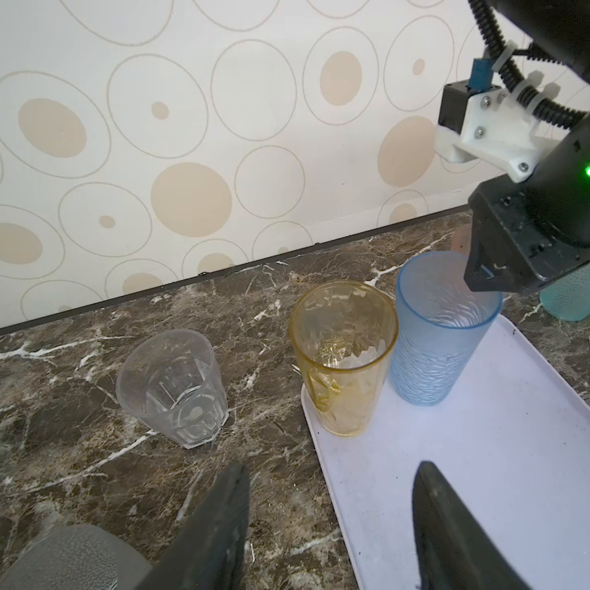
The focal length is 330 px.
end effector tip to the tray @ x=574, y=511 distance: 311 mm
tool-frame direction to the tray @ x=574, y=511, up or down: down
